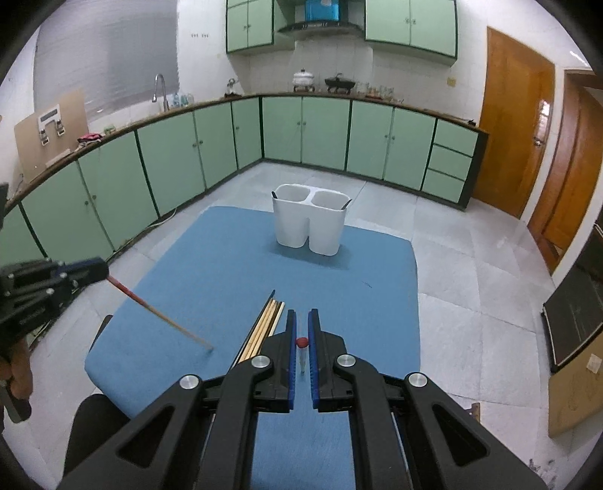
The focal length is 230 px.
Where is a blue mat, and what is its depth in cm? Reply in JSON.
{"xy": [340, 287], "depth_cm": 43.9}
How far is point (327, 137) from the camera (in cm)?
194.4
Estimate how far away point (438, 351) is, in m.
0.821
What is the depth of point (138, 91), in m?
1.207
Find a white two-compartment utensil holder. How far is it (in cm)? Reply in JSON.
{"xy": [309, 222], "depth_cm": 47.0}
